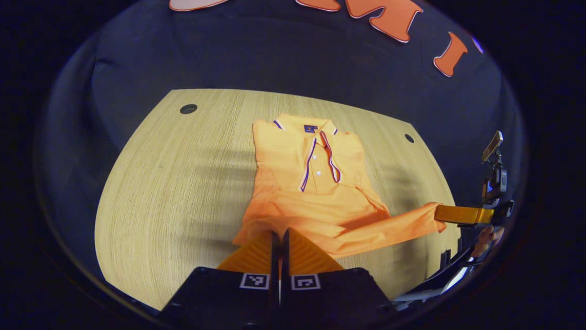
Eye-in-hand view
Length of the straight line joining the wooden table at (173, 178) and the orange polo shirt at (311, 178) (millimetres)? 291
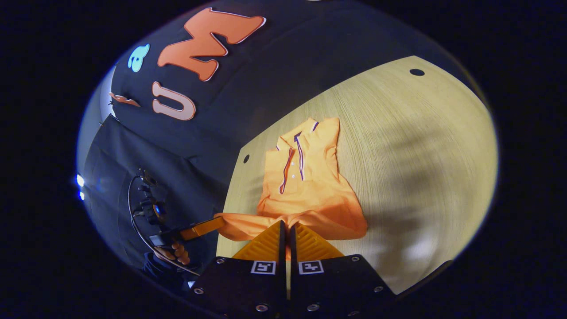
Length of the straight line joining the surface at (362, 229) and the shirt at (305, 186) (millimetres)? 168
